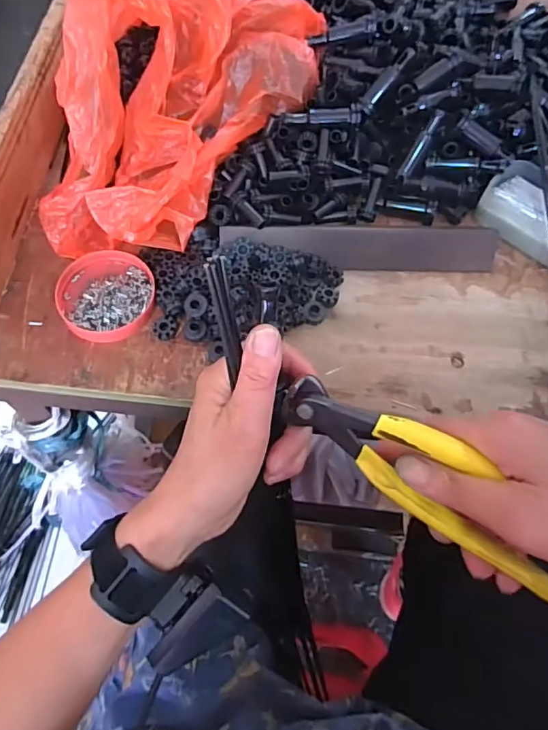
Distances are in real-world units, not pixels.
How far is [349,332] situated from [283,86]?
23.6 cm

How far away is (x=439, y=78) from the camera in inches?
18.54

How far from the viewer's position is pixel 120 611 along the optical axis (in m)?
0.281

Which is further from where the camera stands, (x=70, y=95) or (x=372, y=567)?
(x=372, y=567)

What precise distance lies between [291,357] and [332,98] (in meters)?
0.282

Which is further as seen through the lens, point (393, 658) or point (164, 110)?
point (393, 658)

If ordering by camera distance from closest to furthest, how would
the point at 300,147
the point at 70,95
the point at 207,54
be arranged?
the point at 70,95 < the point at 207,54 < the point at 300,147

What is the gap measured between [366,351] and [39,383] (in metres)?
0.266

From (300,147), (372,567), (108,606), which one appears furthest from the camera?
(372,567)

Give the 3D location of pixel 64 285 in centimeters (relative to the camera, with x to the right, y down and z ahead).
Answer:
(-18.0, -6.9, 41.4)

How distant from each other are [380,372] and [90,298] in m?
0.247

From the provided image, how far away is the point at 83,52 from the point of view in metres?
0.346

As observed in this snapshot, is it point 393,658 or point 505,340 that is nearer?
point 505,340

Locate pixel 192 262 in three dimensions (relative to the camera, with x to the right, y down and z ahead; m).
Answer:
(-0.072, -0.090, 0.426)

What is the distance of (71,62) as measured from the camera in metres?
0.347

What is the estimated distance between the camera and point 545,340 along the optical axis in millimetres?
447

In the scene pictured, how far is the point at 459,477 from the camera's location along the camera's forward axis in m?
0.255

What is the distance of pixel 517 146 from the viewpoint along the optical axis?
1.598ft

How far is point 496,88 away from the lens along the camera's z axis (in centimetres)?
47.2

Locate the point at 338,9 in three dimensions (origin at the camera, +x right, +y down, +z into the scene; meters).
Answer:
(0.065, -0.367, 0.504)

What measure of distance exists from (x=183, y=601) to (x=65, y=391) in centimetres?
18.6

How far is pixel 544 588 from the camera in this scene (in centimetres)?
28.1

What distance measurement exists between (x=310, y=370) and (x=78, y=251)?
263mm
